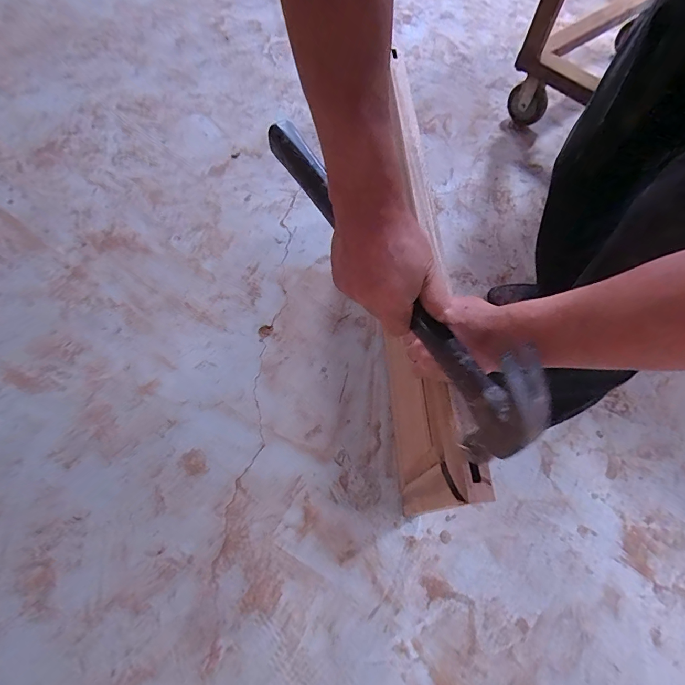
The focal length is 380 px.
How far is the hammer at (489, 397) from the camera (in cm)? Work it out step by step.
Edge pixels: (287, 119), (507, 458)
Physical size across the view ≈ 39.6 cm
Size in the image = √((507 - 287)² + (458 - 119)²) = 404 px
Distance from the camera = focal length · physical size / size in the image = 380 · 39.6 / 404 = 37.2 cm
